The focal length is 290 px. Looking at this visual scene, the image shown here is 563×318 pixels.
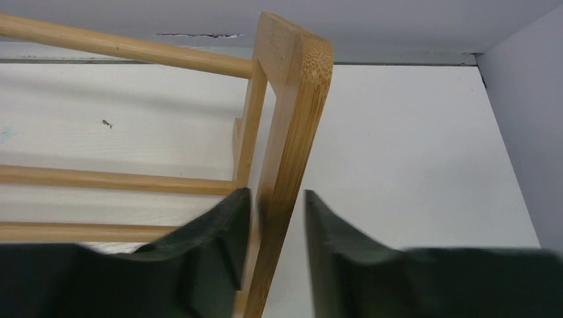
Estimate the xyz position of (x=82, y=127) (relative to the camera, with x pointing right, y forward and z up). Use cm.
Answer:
(-20.8, 29.2, 3.6)

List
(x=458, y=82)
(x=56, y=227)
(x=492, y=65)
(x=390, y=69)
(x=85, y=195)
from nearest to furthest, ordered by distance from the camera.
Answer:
(x=56, y=227), (x=85, y=195), (x=390, y=69), (x=458, y=82), (x=492, y=65)

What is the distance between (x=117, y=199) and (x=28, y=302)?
291mm

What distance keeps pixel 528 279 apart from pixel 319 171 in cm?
32.5

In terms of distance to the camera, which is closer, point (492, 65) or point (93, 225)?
point (93, 225)

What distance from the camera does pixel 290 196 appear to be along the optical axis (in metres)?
0.116

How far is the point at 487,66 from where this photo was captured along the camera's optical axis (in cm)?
52.3

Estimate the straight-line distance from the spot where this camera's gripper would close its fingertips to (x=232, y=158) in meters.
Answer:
0.189

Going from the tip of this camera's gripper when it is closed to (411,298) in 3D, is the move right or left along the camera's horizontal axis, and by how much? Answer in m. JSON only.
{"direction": "right", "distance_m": 0.018}

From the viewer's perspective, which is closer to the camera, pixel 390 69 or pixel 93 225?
pixel 93 225

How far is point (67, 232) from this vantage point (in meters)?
0.251

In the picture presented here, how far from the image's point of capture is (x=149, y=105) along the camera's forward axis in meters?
0.317

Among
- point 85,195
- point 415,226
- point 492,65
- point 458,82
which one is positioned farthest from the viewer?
point 492,65

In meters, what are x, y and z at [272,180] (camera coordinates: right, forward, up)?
(-0.005, 0.116, -0.007)

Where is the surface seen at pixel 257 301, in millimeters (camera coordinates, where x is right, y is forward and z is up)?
(-14, 150, -73)

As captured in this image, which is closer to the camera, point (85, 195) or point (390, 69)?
point (85, 195)

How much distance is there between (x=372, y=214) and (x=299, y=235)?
100mm

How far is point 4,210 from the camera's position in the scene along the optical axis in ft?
0.840

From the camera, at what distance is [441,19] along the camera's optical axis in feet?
1.338

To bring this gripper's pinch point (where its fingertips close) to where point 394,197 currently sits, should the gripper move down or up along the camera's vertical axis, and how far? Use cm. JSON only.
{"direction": "down", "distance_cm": 2.9}

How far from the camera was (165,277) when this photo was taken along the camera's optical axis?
5.2 cm

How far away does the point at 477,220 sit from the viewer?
0.408m

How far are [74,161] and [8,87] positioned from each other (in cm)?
9.8

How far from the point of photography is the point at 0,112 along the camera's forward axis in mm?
275

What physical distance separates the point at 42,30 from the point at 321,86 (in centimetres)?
19.1

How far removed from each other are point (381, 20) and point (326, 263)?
1.333 ft

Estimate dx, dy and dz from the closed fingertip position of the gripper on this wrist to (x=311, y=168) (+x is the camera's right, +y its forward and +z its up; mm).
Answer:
(36, 204, 9)
